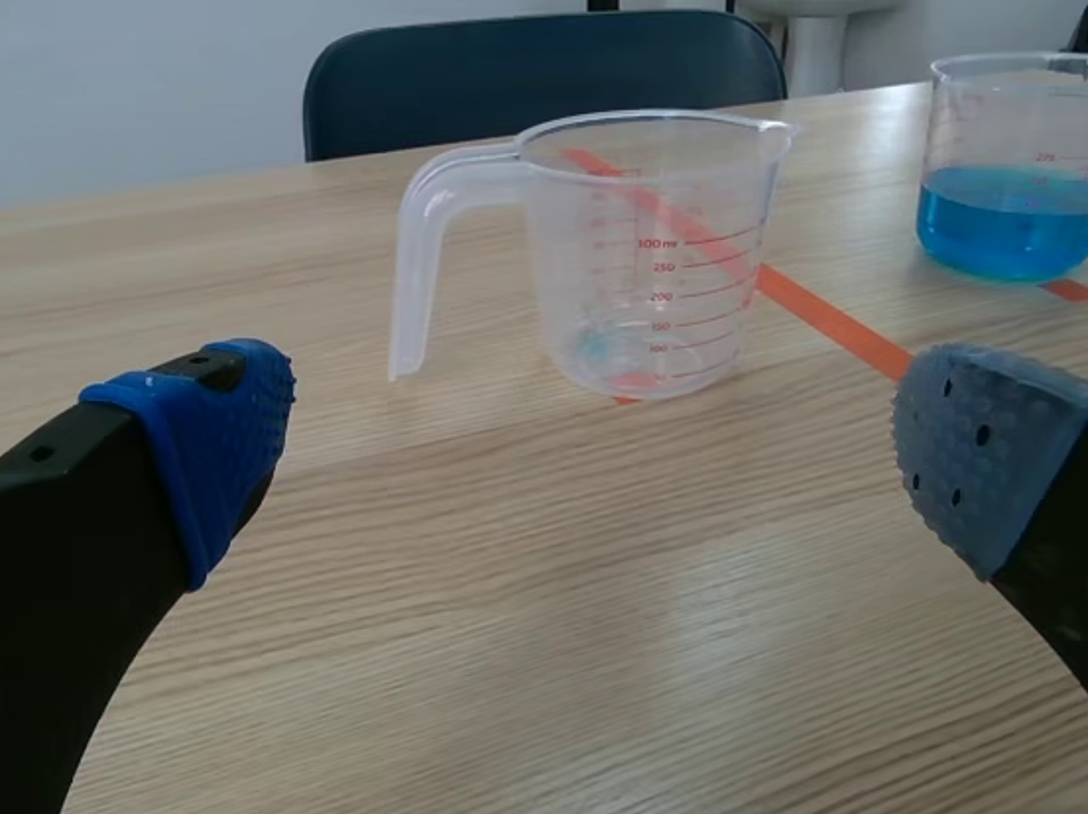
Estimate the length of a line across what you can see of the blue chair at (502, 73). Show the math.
Real size ≈ 42.5 cm
Endpoints: (304, 100), (768, 39)
Size in the image = sqrt((768 - 304)^2 + (100 - 39)^2) = 468 px
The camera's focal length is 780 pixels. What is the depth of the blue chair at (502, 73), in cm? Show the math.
Distance from the camera = focal length * real size / size in the image = 780 * 42.5 / 468 = 70.8 cm
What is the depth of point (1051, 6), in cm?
208.7
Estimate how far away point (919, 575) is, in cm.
20.6
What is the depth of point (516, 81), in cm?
69.6
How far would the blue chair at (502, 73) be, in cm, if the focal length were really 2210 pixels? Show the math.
Distance from the camera = focal length * real size / size in the image = 2210 * 42.5 / 468 = 200.7 cm
